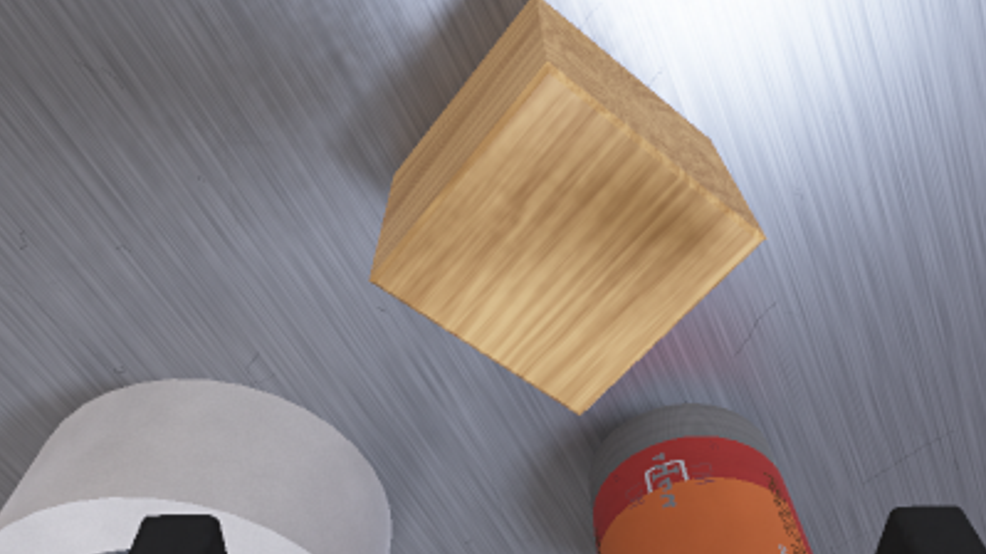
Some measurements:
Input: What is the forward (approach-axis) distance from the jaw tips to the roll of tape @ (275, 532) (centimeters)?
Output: About 7.9 cm.
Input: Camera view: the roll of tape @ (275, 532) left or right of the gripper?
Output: Left.
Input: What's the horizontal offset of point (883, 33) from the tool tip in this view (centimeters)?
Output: Right 8.4 cm.
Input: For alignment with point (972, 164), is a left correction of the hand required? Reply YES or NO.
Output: NO.
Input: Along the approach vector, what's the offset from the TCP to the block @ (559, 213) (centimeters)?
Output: About 7.3 cm.
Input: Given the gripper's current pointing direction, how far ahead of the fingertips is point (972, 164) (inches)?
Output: About 4.9 in.
